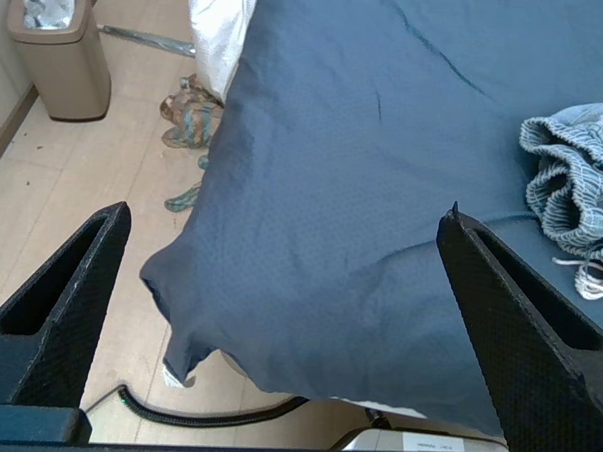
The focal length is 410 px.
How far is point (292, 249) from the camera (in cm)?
38.0
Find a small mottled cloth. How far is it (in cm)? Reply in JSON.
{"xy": [590, 189], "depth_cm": 38.6}
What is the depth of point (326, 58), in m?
0.503
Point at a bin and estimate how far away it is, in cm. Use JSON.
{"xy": [63, 52], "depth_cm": 99.9}
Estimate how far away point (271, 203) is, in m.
0.395
